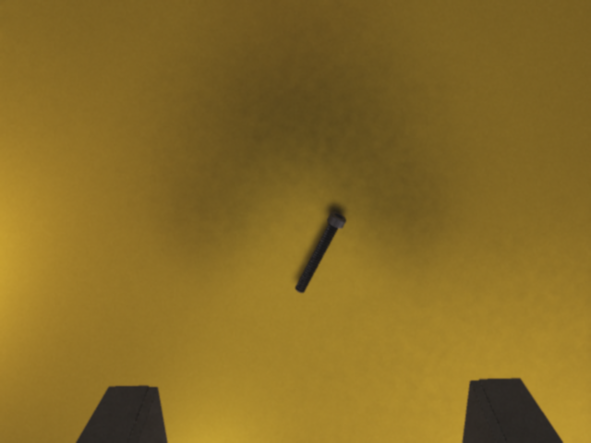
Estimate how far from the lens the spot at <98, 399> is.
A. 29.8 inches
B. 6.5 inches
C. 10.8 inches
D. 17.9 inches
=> B
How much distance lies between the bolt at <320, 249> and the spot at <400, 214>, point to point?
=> 0.9 inches
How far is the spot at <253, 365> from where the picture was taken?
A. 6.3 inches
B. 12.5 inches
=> A
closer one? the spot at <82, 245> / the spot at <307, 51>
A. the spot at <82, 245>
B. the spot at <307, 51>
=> B
